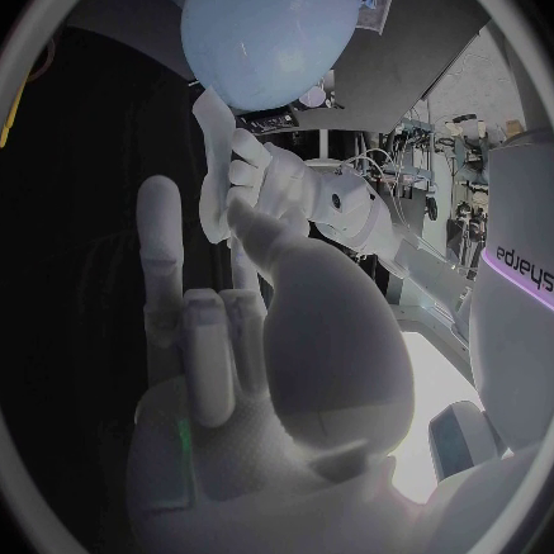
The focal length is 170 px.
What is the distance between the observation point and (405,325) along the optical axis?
2.336 meters

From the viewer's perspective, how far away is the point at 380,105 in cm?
36.1

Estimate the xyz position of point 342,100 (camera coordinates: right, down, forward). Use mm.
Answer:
(198, -421, 384)

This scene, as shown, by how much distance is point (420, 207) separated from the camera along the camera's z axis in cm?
112.1

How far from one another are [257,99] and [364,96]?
0.419 meters

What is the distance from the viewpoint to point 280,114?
0.447m

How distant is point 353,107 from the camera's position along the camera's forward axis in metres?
0.404

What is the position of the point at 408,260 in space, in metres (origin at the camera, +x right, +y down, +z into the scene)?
(0.362, -0.035, 0.388)

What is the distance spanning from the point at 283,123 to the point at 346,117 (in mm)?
226

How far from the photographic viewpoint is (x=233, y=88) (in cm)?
13.3

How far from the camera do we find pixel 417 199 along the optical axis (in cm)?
112.3

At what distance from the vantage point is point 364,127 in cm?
50.8

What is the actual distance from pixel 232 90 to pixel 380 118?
56.7cm

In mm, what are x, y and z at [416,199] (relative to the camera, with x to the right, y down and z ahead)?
(1203, -528, 1126)

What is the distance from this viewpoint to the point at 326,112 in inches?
18.02
